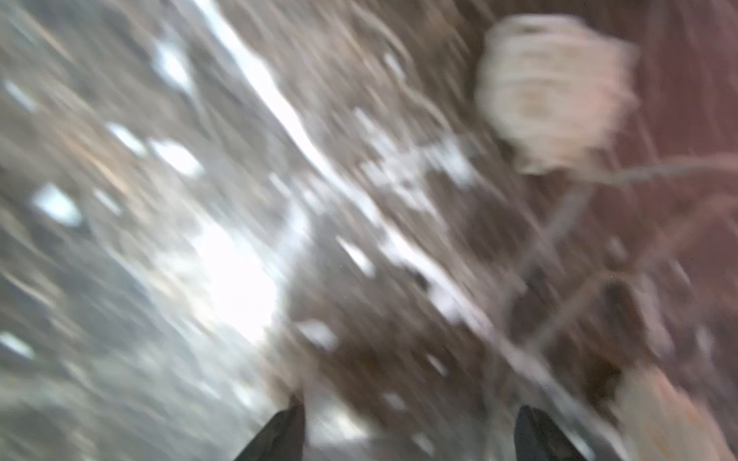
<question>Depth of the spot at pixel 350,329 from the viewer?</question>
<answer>0.09m</answer>
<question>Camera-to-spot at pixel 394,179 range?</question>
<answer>0.09m</answer>
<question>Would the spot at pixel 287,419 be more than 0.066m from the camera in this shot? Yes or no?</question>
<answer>yes</answer>
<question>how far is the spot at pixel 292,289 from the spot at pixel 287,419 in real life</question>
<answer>0.03m</answer>
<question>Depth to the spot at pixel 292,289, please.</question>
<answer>0.09m</answer>
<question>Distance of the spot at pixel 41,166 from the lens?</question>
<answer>0.09m</answer>
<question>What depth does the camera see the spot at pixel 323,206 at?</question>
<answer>0.09m</answer>
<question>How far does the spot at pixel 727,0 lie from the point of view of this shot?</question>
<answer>0.08m</answer>
